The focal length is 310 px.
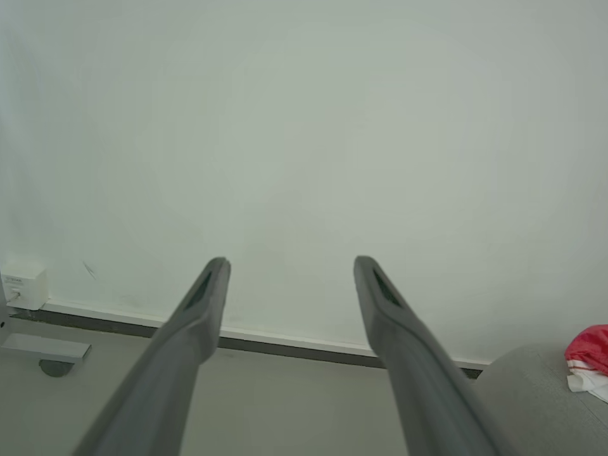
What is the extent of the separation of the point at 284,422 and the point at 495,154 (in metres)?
0.73

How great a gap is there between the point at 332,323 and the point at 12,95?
0.83m

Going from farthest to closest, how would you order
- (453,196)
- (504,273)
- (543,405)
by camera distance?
(504,273), (453,196), (543,405)

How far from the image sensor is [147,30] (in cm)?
51.0

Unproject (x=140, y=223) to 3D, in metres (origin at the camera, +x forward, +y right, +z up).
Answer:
(0.639, -0.351, 0.010)

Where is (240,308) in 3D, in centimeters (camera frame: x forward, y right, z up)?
(75.0, -15.7, -20.0)

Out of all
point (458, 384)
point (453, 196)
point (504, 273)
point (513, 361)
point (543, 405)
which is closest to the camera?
point (458, 384)

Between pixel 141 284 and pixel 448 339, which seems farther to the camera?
pixel 448 339

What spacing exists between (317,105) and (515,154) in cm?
43.1

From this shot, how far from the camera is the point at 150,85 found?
1.781ft

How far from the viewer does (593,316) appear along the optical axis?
872 millimetres

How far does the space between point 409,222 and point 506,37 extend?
15.06 inches

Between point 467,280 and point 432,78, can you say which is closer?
point 432,78

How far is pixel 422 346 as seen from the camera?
2.75 inches

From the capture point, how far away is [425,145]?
64.0 cm

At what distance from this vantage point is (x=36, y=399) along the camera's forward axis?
53.9 centimetres

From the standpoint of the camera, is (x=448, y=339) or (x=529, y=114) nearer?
(x=529, y=114)

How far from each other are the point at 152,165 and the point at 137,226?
14.1 centimetres

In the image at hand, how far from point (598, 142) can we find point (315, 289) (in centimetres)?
69.1

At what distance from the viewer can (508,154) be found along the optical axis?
66.3 centimetres

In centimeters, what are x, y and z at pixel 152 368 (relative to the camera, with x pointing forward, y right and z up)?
(6.3, -3.3, -3.1)

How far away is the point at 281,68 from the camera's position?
55.8 cm

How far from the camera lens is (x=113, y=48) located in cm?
51.4
